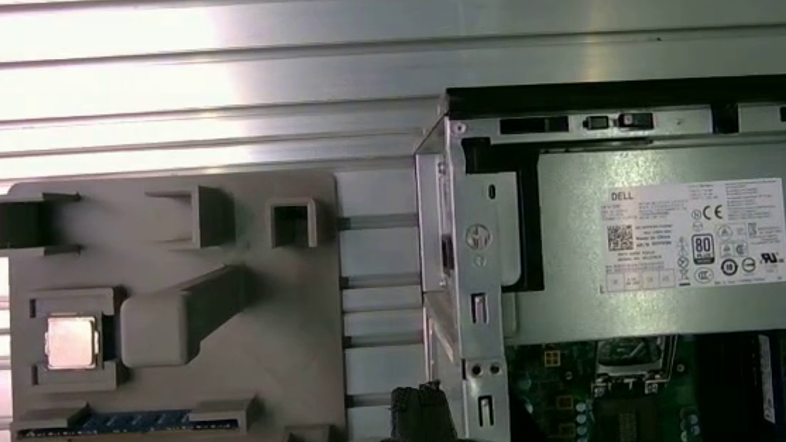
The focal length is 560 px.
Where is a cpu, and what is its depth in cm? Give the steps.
Pixel: (71, 342)
Opposite edges: (45, 343), (99, 343)
Span in pixels = 99 - 45 = 54 px
Real span ≈ 3.4 cm
Depth = focal length · real span / span in pixels = 560 · 3.4 / 54 = 35.3 cm
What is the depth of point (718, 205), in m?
0.23
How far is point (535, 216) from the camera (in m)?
0.21
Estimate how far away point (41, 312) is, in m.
0.36
